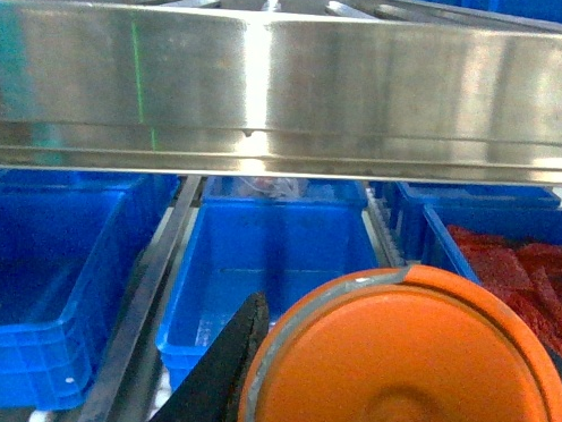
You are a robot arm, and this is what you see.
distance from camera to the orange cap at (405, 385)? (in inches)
2.4 in
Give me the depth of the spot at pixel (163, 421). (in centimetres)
6.3 cm
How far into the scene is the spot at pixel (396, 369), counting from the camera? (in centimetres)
6.1 cm
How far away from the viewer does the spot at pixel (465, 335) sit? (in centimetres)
6.0 cm
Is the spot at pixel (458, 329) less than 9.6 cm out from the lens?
Yes
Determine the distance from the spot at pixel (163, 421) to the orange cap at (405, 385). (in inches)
1.3 in
